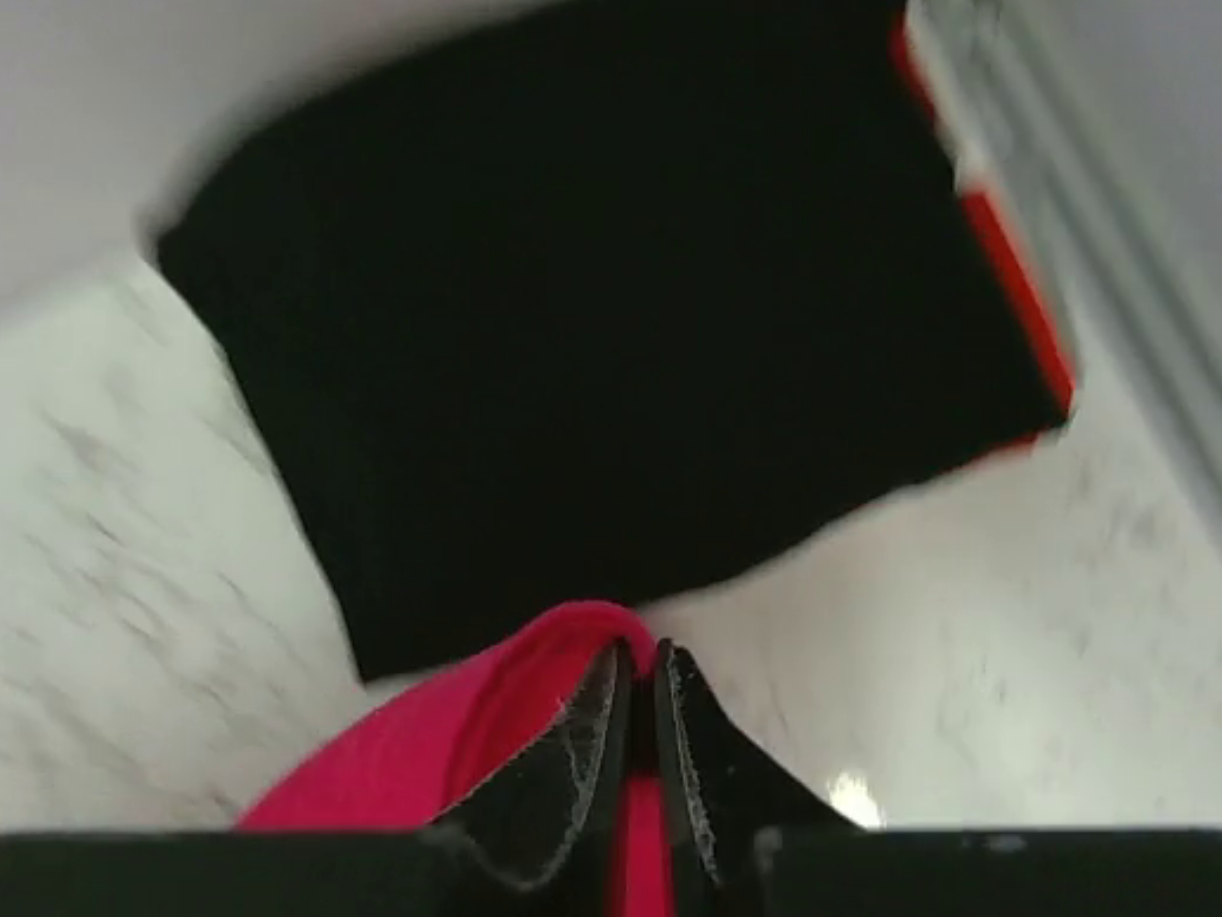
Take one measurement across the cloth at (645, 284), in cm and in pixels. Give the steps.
Physical size ~ 30.4 cm
Endpoints: (263, 438), (948, 163)
Size in the image = sqrt((948 - 263)**2 + (438 - 163)**2) = 738 px
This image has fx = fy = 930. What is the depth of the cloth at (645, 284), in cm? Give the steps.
Distance = focal length * physical size / size in the image = 930 * 30.4 / 738 = 38.3 cm
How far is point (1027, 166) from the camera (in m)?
0.453
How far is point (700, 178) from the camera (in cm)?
35.6
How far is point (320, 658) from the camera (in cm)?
43.6
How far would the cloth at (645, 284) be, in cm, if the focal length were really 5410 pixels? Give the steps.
Distance = focal length * physical size / size in the image = 5410 * 30.4 / 738 = 222.9 cm
